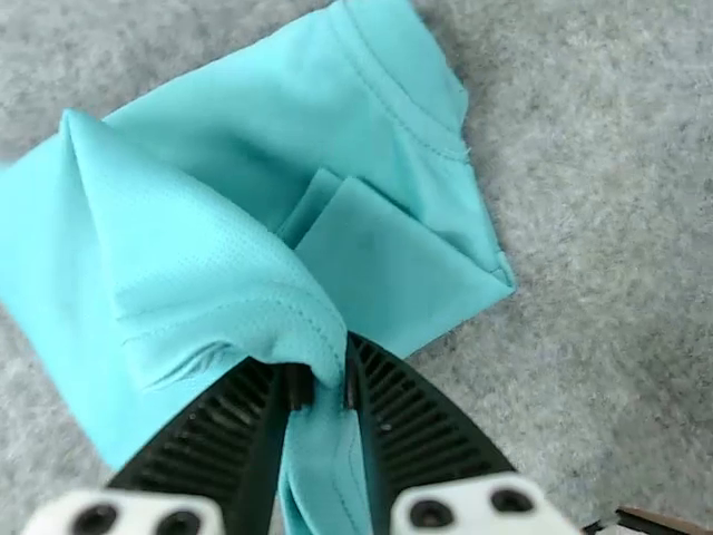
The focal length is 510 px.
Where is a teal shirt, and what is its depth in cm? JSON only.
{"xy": [281, 201], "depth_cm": 18.9}
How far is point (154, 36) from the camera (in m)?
0.206
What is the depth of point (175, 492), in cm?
8.0
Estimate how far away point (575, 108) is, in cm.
21.5
